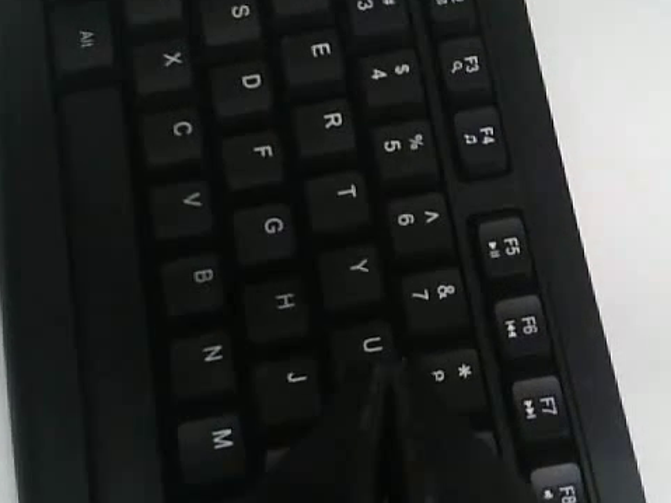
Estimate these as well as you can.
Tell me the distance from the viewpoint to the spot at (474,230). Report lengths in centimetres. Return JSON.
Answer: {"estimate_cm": 16.3}
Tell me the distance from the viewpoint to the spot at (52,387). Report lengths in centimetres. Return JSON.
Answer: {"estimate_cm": 16.8}
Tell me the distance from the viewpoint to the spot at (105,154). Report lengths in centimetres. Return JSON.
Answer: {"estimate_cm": 17.5}
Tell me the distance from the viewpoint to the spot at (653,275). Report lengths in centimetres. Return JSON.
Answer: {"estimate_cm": 17.9}
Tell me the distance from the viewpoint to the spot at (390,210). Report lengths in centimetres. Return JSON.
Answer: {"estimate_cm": 16.5}
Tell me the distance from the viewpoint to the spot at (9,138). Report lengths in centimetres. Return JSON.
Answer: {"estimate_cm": 18.3}
